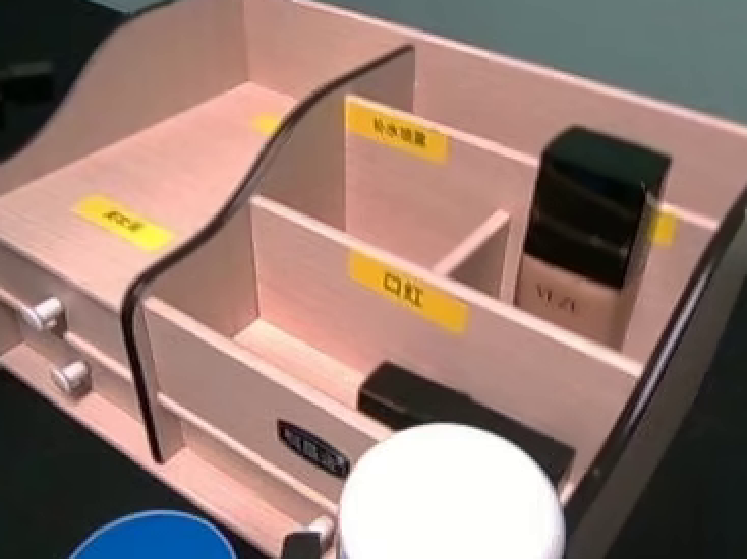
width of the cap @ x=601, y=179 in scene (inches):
1.4
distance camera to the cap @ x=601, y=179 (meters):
0.247
